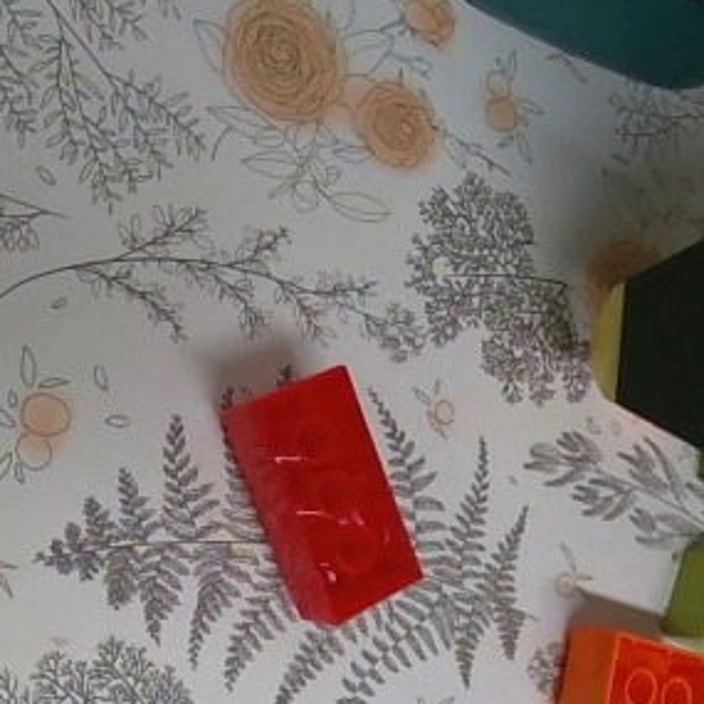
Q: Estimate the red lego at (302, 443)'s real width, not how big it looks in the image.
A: 36 millimetres
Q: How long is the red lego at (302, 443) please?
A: 64 millimetres
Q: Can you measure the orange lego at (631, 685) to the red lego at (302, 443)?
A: 141 millimetres
